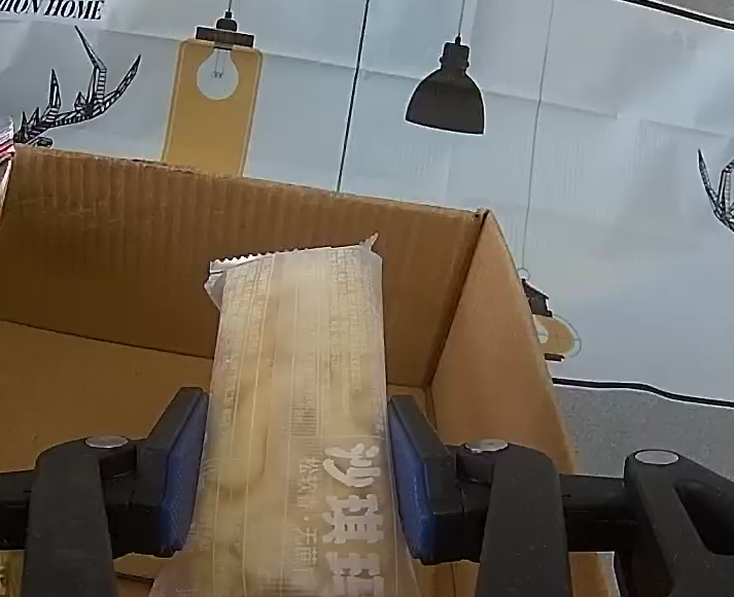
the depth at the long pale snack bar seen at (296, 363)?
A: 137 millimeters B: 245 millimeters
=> A
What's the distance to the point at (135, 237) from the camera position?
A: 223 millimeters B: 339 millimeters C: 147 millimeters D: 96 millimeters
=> B
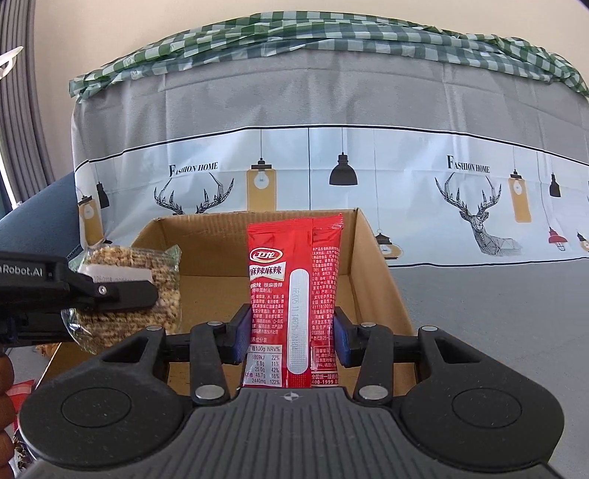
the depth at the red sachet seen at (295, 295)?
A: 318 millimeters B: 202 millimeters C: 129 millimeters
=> C
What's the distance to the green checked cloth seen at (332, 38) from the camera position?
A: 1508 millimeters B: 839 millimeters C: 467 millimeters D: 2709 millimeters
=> C
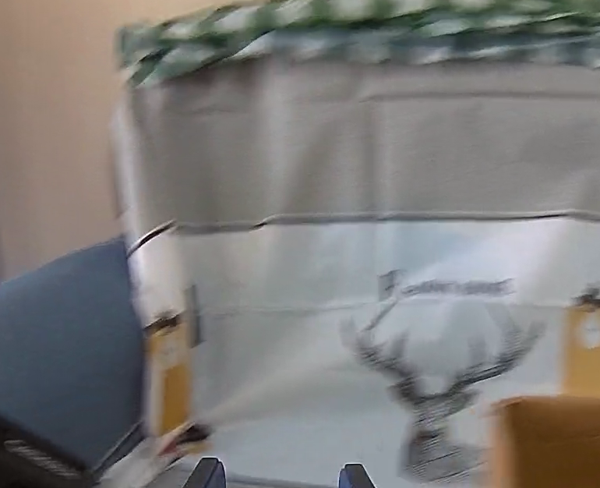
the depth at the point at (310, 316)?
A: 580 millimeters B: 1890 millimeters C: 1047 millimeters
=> A
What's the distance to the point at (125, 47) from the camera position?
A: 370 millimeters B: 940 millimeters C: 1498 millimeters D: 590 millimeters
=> D
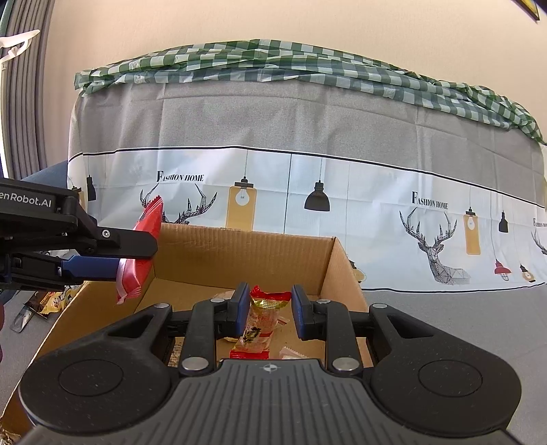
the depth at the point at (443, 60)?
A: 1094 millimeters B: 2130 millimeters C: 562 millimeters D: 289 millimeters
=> C
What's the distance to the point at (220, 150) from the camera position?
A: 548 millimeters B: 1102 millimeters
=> A
